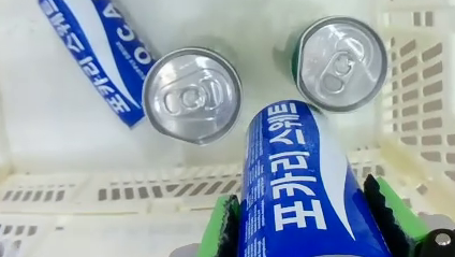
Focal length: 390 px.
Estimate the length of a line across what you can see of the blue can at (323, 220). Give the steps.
Actual size ≈ 4.4 cm
Opposite edges: (241, 222), (375, 219)
Size in pixels = sqrt((375 - 241)^2 + (222 - 219)^2) = 134 px
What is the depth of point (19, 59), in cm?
30.4
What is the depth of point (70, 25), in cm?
25.9
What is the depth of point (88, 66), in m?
0.27
